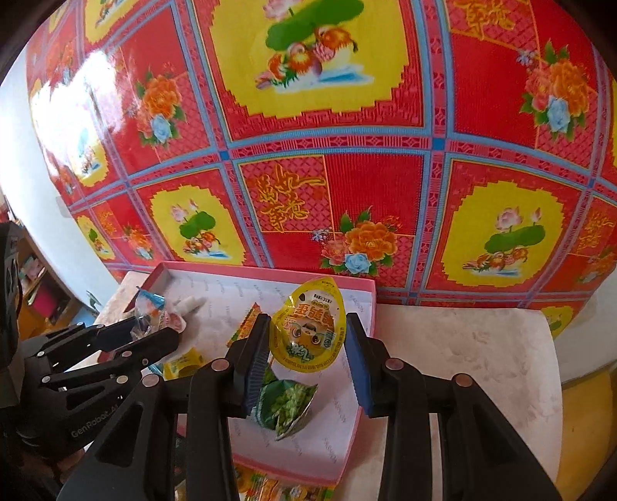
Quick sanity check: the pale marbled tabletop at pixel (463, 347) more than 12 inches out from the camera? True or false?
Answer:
False
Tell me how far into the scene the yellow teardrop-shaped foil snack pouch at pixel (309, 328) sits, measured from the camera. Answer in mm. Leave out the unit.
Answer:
107
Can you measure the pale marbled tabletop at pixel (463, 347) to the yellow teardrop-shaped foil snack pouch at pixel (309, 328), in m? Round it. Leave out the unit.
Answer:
0.16
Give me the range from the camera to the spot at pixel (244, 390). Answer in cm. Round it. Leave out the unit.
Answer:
7
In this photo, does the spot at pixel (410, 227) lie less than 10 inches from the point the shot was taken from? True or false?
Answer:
True
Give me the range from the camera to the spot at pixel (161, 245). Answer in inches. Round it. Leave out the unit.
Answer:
10
